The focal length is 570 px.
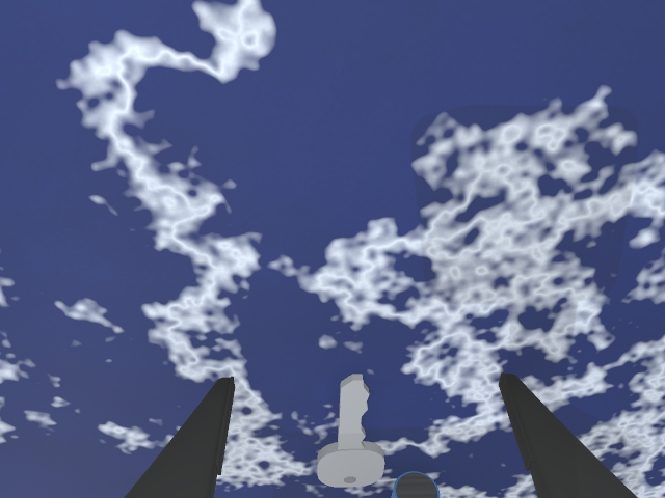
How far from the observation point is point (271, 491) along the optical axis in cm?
18.3

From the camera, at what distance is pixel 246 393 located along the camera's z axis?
0.152 m

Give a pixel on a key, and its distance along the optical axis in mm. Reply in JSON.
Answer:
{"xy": [350, 447], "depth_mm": 166}

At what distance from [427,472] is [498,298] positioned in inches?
2.98

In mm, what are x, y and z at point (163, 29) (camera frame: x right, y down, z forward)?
(-28, -36, 93)

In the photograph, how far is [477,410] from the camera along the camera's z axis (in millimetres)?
162

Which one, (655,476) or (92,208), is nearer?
(92,208)

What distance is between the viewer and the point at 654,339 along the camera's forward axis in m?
0.147

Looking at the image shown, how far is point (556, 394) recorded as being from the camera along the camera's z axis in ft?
0.522

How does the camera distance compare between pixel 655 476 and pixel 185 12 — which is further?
pixel 655 476

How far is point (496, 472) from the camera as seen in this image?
0.183 metres

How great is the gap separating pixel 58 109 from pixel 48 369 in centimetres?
7.3

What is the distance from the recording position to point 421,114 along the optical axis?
4.12 inches

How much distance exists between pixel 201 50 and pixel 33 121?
1.33 inches

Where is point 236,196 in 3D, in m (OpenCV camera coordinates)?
(-0.019, -0.010, 0.113)

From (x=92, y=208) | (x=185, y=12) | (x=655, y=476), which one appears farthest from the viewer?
(x=655, y=476)

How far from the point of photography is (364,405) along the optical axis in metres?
0.153

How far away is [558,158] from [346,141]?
0.138 ft
